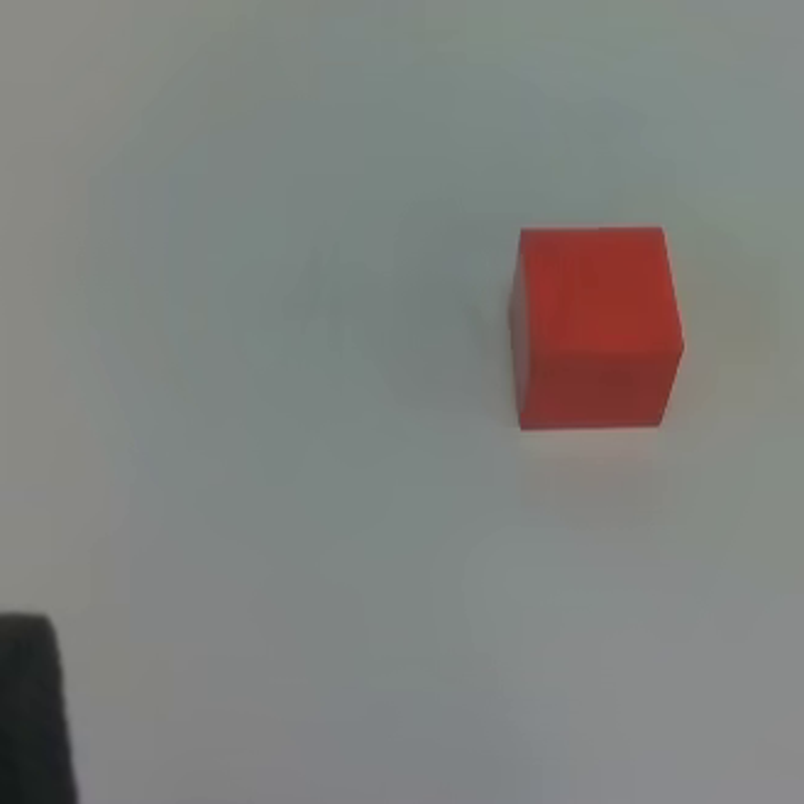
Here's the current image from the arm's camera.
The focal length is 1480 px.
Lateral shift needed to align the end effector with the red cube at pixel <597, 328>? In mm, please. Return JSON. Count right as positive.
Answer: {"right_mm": 14}
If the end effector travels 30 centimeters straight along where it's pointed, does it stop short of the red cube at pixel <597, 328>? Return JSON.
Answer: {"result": false}
